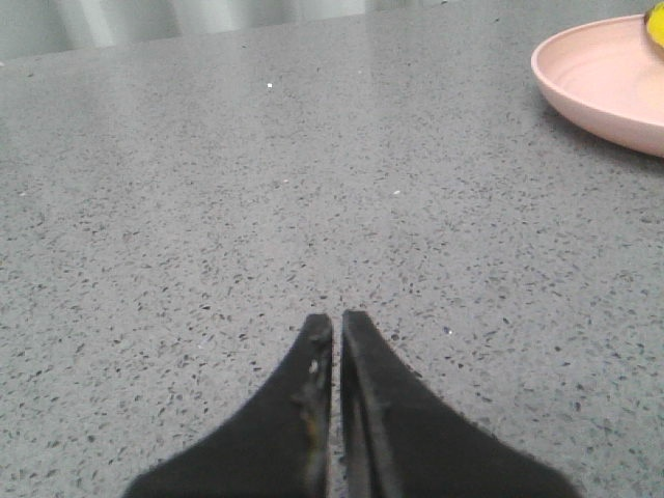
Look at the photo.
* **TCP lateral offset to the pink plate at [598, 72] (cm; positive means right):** +17.7
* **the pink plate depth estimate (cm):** 33.8
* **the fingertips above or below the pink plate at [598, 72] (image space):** below
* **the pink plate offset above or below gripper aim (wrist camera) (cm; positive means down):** -4.9
